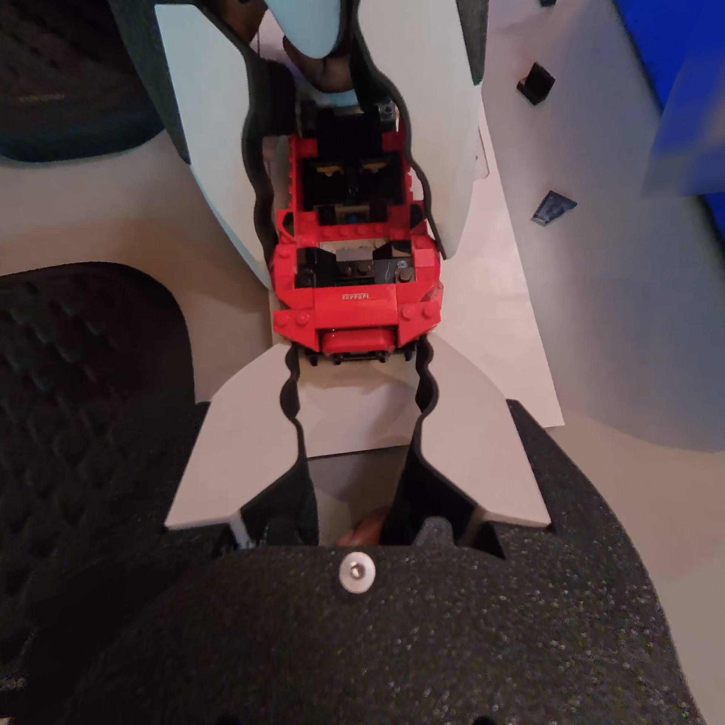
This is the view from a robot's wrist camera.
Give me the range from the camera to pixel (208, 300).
0.159 metres.
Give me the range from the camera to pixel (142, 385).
0.134 metres.
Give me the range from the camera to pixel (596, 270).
0.153 metres.
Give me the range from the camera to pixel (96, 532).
0.121 metres.
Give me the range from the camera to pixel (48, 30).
0.169 metres.
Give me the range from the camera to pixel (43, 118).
0.163 metres.
